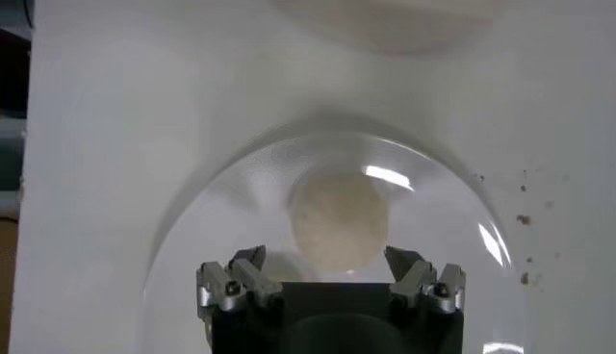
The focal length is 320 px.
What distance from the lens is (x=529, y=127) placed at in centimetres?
30.9

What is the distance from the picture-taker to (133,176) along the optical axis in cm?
26.6

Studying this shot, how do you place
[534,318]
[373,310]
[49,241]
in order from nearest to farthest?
[373,310], [49,241], [534,318]

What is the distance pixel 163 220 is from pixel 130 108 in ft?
0.33

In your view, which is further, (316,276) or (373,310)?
(316,276)

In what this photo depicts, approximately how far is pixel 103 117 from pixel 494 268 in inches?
14.49

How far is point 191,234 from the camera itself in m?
0.25

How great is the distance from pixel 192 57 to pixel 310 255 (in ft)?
0.67

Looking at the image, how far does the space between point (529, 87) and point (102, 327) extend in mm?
446

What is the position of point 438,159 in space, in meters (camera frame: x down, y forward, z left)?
(-0.018, 0.297, -0.120)

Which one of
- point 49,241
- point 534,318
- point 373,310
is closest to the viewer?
point 373,310

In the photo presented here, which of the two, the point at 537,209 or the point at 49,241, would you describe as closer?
the point at 49,241

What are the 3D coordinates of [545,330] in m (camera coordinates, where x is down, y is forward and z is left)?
(0.146, 0.300, -0.224)

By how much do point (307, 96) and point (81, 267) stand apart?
0.24 m

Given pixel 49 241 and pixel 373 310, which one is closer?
pixel 373 310

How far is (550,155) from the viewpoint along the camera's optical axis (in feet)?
1.02

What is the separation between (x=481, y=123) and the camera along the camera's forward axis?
304 millimetres

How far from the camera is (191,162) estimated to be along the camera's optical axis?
0.27m

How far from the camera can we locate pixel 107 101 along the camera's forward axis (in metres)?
0.27

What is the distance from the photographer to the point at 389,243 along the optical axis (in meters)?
0.28

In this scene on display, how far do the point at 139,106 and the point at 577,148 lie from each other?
419 millimetres

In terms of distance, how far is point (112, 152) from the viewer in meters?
0.27

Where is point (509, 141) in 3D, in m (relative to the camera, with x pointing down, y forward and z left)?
(-0.036, 0.306, -0.194)
